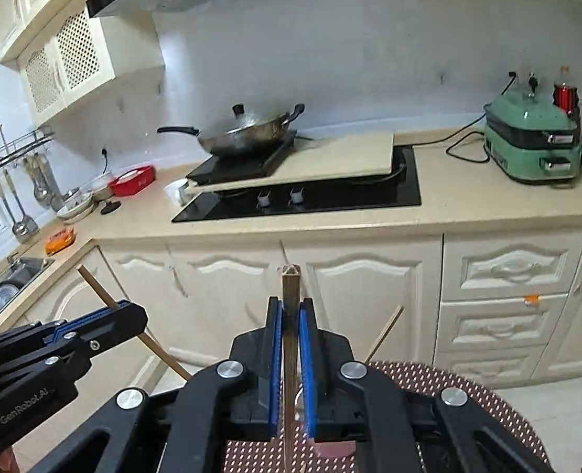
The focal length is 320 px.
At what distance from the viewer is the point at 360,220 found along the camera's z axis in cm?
73.8

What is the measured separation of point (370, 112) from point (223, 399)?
1.197 meters

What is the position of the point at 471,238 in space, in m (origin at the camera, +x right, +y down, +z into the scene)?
(0.412, 0.008, 0.658)

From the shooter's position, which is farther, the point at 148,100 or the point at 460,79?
the point at 148,100

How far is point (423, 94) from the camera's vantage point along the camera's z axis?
1.010 m

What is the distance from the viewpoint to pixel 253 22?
3.380 feet

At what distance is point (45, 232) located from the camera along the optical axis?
1.295 meters

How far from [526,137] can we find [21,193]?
2028 mm

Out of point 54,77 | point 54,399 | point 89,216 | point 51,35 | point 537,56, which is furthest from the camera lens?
point 89,216

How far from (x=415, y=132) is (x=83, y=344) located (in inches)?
46.48

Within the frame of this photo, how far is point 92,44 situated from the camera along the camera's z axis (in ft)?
2.984

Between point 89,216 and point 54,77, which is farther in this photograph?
point 89,216

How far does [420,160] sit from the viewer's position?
3.099ft

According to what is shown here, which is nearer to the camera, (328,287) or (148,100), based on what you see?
(328,287)

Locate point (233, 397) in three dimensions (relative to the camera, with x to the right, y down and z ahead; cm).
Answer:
(-1.5, 4.2, 7.5)

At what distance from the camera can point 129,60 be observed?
1.019 metres

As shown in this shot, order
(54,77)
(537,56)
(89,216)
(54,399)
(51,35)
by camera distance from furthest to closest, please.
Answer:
(89,216), (54,77), (51,35), (537,56), (54,399)

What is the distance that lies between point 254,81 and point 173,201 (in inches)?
22.24

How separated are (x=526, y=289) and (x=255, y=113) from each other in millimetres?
970

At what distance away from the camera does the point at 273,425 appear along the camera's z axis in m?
0.068

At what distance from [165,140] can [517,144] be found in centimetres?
144.7

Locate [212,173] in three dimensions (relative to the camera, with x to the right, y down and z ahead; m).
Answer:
(-0.237, -0.189, 0.949)

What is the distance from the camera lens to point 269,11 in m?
0.991
